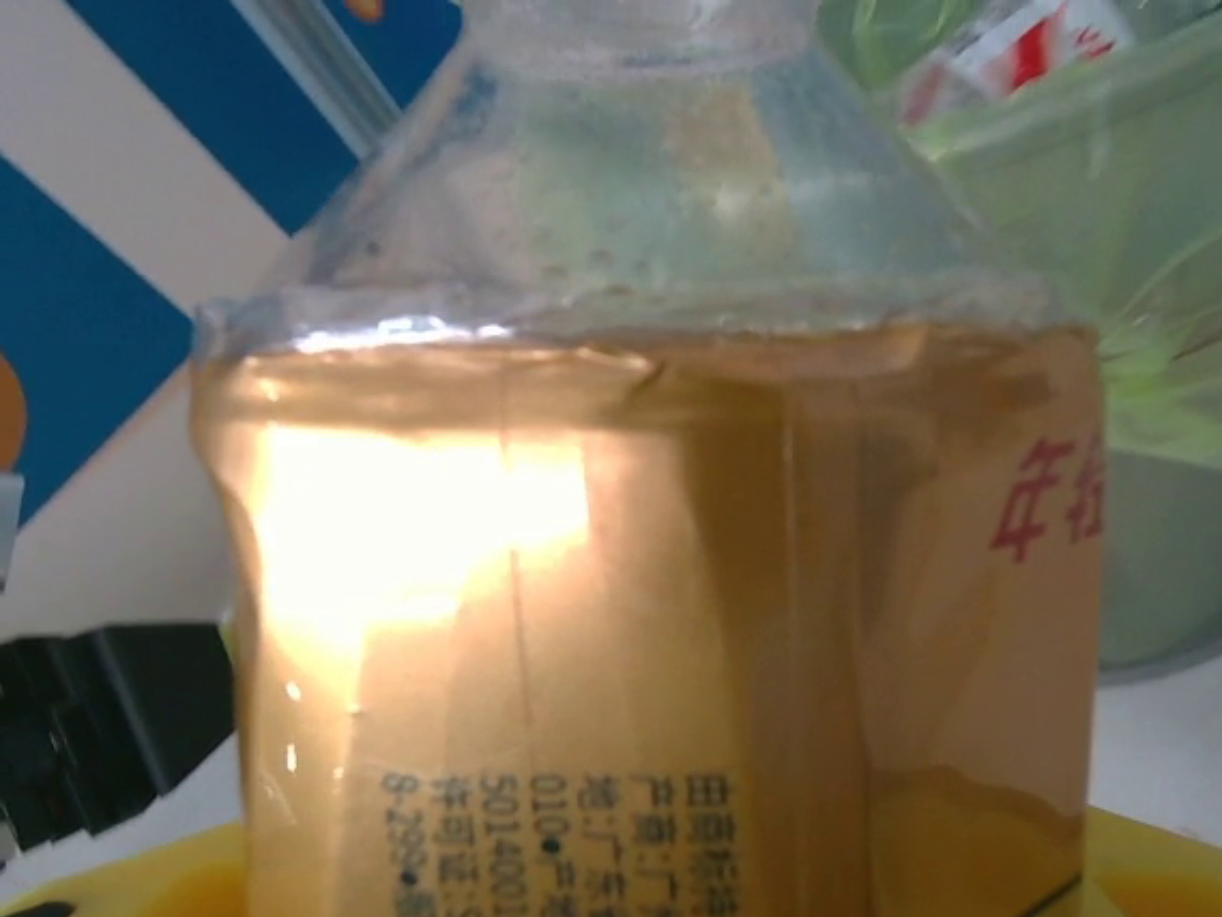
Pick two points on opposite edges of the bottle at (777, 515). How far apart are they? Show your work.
Physical size ≈ 5.5 cm
Edge pixels: (228, 515), (1094, 515)
Apparent size = 1094 − 228 = 866 px
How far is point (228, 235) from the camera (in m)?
0.689
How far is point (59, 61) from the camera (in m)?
0.585
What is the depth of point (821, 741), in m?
0.049
